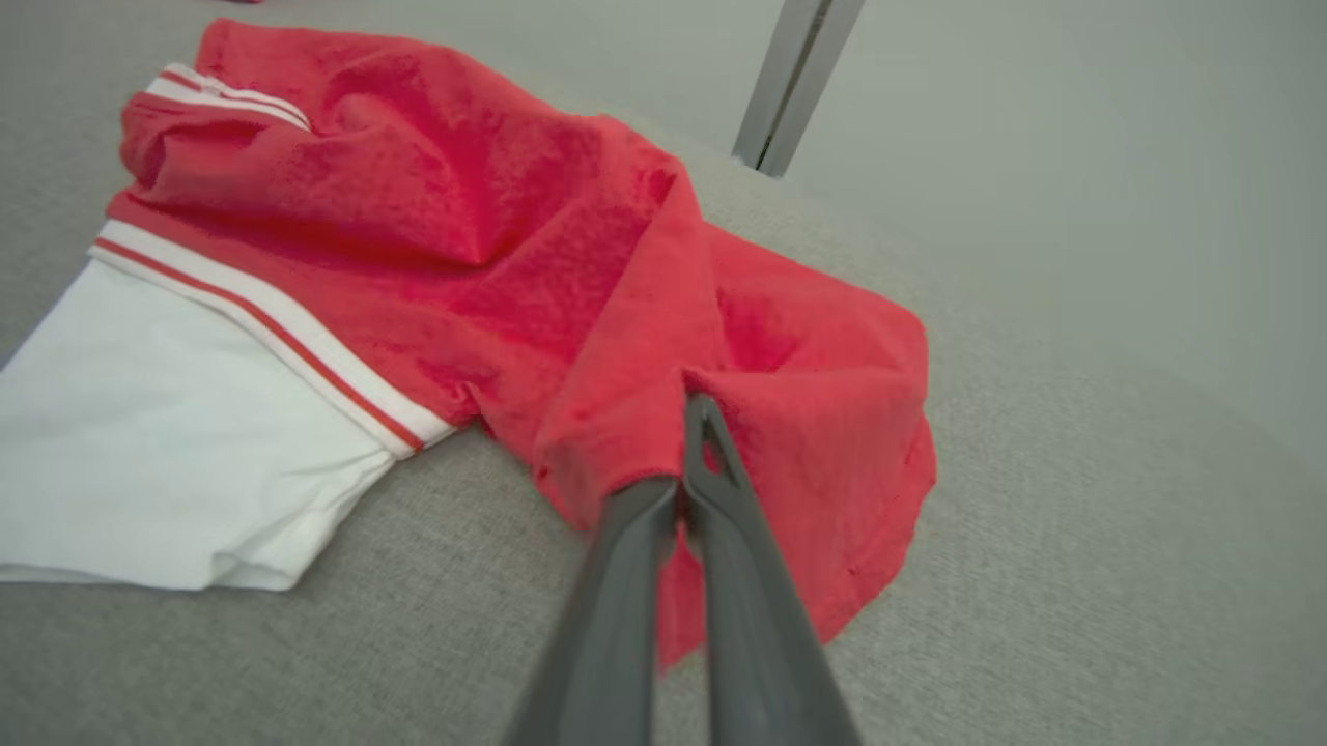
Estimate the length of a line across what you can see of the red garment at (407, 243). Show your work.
Physical size ~ 34.7 cm
Edge pixels: (124, 120), (934, 473)
Size in pixels = sqrt((934 - 124)**2 + (473 - 120)**2) = 884 px
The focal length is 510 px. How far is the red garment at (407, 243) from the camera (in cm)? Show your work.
Depth = focal length * physical size / size in pixels = 510 * 34.7 / 884 = 20.0 cm
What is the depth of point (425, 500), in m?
0.162
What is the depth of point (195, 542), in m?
0.139
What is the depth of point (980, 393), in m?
0.266
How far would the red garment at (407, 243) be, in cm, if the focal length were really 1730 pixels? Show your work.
Depth = focal length * physical size / size in pixels = 1730 * 34.7 / 884 = 67.9 cm
